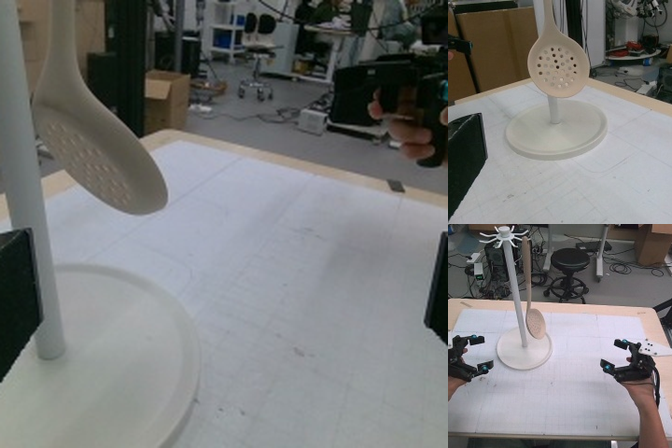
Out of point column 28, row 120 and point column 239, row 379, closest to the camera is point column 28, row 120.
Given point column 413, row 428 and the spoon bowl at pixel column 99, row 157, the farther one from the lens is point column 413, row 428.
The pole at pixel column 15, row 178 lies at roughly 19.8 centimeters from the camera.
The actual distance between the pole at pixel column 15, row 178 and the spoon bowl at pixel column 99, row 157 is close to 4.7 centimeters.
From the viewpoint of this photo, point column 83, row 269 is 35.7 centimeters away.
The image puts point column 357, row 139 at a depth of 315.3 centimeters.
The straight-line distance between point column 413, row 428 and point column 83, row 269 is 28.0 centimeters.
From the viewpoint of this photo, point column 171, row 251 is 41.7 centimeters away.
